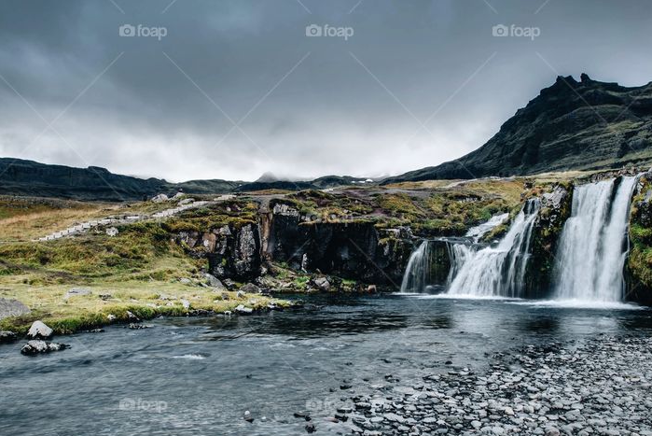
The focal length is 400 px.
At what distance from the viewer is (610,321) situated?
2887 centimetres

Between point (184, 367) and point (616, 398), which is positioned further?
point (184, 367)

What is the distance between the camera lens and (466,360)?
56.7 feet

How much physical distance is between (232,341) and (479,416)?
14.8 meters

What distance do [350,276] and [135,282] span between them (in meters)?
34.6

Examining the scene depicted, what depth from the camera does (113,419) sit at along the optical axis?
10701 mm

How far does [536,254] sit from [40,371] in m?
51.2

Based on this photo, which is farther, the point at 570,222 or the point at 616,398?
the point at 570,222

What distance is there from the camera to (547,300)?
151 ft

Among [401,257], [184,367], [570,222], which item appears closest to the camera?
[184,367]

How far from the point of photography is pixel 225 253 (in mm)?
59709

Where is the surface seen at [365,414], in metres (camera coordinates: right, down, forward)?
(1.08, 5.53, 10.92)

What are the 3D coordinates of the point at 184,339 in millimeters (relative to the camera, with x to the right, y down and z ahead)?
(-8126, 6979, 22060)

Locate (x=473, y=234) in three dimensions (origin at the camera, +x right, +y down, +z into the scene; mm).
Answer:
(28218, 3507, 77621)

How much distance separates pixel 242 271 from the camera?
5911cm

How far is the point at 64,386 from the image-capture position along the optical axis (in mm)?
13418

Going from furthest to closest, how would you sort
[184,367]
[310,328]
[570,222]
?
[570,222]
[310,328]
[184,367]

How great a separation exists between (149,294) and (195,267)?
754 inches

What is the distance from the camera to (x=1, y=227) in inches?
2655

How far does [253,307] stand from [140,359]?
16.8 metres

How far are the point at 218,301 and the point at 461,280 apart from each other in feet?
117

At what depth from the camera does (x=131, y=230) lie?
57423 millimetres

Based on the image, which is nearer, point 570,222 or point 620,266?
point 620,266
